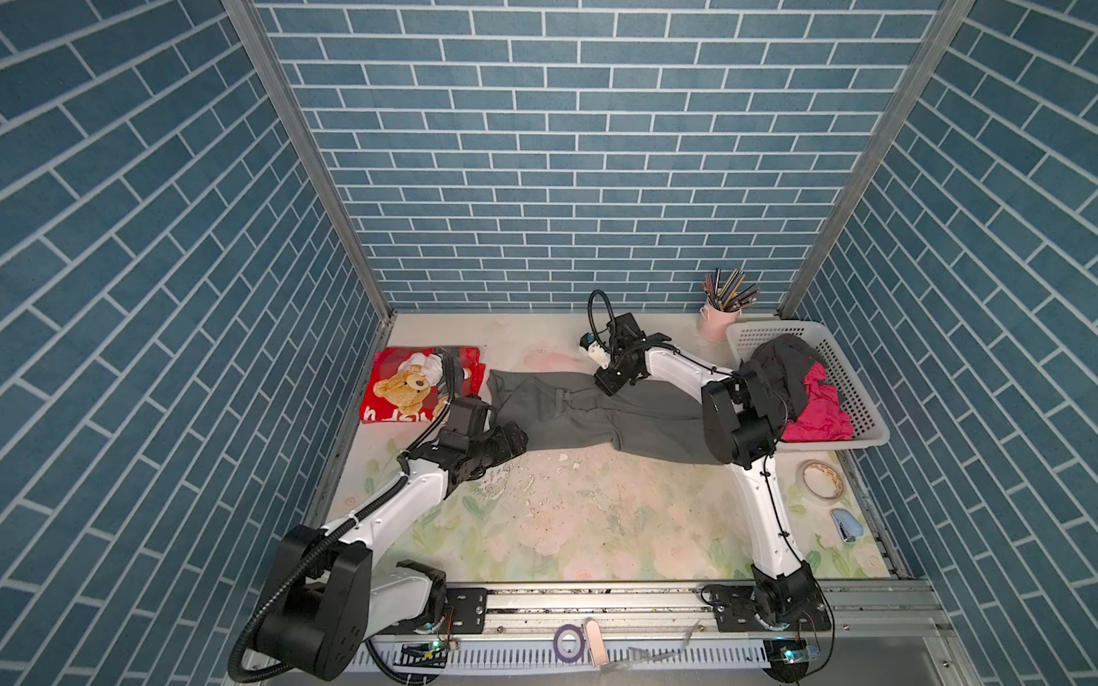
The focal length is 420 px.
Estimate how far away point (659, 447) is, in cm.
97.7
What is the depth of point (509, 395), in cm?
102.8
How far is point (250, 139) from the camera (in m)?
0.753
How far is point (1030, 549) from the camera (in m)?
0.610
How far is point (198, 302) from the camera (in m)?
0.640
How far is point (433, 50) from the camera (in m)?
0.765
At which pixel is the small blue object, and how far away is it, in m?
(848, 528), 0.825 m
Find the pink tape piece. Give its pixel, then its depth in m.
(595, 638), 0.699 m
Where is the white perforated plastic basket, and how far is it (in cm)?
(870, 429), 91.4 cm
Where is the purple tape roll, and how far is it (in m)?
(568, 626), 0.741 m
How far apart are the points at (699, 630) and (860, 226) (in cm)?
92.1
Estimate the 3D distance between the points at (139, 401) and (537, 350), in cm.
76.4
